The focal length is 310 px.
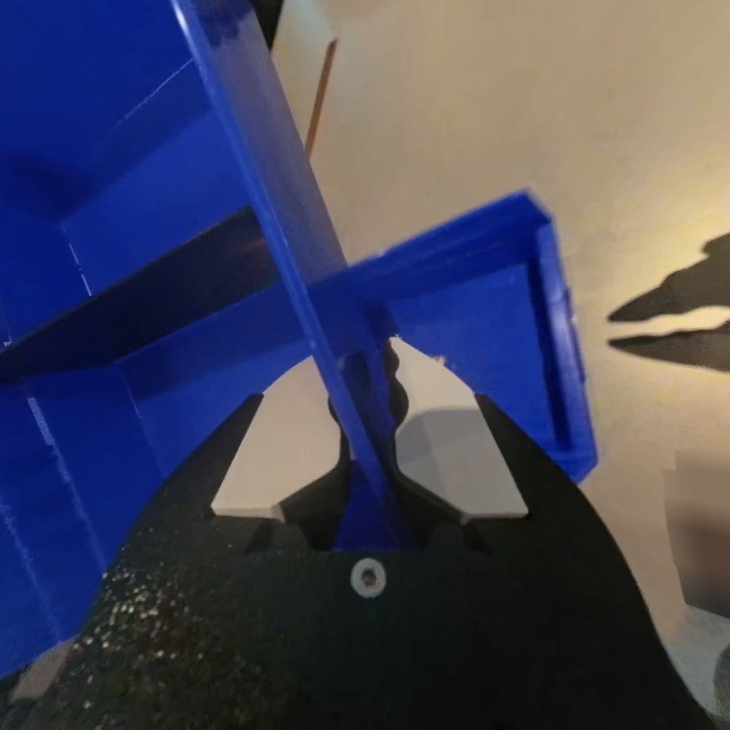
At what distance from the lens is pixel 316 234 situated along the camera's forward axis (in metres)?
0.11

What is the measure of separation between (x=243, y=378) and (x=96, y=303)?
79mm

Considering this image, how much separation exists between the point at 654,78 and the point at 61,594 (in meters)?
0.56

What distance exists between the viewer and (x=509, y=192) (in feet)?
1.09

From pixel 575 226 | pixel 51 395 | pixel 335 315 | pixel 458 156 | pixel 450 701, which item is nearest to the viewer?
pixel 450 701

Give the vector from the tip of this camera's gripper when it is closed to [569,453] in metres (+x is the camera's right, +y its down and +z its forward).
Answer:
(0.167, 0.081, 0.107)

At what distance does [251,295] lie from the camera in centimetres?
17.8

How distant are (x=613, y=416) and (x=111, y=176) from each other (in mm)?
418

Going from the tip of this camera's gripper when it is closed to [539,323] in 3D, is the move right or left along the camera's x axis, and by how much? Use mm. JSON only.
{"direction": "right", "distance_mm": 176}

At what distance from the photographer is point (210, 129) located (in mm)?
170

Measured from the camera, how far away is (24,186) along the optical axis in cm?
18.4

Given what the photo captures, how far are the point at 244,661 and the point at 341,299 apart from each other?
99 millimetres

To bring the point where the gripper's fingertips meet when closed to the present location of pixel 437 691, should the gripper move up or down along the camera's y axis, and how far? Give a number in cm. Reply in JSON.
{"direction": "down", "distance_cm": 5.1}

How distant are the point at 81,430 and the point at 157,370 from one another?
0.05 meters

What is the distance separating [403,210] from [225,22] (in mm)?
346

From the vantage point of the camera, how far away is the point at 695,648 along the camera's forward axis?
0.782 feet

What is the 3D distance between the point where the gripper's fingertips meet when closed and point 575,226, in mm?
283

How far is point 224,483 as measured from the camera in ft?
0.23

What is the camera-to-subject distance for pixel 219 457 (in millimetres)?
74

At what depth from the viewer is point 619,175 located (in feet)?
0.91

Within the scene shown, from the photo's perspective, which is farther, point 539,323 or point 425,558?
point 539,323

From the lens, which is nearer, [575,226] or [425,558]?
[425,558]

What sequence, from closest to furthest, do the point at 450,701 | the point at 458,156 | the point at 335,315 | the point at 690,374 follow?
the point at 450,701 → the point at 335,315 → the point at 690,374 → the point at 458,156

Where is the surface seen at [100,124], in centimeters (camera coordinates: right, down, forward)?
(-15.2, -13.9, 17.7)

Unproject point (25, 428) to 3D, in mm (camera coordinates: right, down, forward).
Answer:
(-182, 34, 164)

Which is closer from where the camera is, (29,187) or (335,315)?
(335,315)

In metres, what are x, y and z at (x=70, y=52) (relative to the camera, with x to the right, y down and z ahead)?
(-0.140, -0.148, 0.145)
